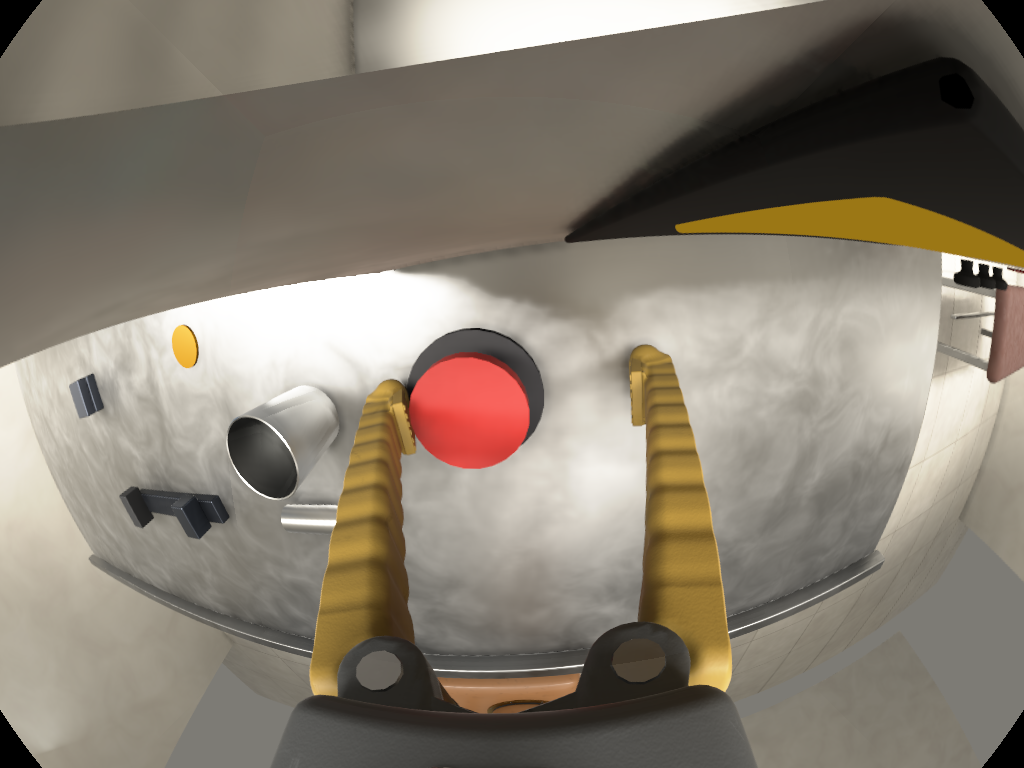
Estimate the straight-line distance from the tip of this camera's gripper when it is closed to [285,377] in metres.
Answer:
0.177

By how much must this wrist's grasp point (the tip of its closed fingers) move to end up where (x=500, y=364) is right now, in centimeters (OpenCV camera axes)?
(-1.1, -1.5, -3.1)

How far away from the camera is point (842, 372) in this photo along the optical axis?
0.225 m

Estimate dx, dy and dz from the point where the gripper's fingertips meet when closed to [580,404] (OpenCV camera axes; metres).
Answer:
(0.041, 0.009, 0.007)

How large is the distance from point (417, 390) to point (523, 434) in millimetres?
66

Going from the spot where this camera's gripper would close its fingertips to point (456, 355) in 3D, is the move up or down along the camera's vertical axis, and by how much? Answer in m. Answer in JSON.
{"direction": "up", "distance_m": 0.020}

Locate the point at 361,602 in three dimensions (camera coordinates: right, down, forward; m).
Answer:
(-0.035, 0.050, 0.069)

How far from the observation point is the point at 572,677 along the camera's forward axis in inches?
25.65

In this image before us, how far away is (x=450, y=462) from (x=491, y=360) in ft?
0.224

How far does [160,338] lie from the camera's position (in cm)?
23.3

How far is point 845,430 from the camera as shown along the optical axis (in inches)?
9.56

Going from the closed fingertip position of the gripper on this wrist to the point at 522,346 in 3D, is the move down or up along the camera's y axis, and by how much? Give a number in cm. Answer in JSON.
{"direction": "up", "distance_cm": 2.8}

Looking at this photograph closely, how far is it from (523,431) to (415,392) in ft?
0.216

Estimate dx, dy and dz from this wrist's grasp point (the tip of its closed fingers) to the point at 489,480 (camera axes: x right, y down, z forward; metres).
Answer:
(-0.021, 0.067, 0.029)

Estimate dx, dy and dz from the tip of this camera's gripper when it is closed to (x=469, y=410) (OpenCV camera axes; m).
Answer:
(-0.028, 0.011, -0.028)

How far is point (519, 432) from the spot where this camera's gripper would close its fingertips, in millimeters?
34

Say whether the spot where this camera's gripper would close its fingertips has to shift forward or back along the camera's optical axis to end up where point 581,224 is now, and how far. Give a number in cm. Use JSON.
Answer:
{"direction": "back", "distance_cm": 12.2}

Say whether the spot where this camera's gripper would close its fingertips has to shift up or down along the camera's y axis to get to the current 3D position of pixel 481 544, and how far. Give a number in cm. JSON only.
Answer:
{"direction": "down", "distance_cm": 12.9}

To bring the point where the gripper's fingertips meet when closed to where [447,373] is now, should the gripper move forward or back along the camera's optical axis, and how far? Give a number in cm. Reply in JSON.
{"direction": "back", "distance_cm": 3.5}

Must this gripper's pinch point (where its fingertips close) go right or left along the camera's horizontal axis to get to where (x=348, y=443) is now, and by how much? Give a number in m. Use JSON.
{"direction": "left", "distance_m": 0.129}
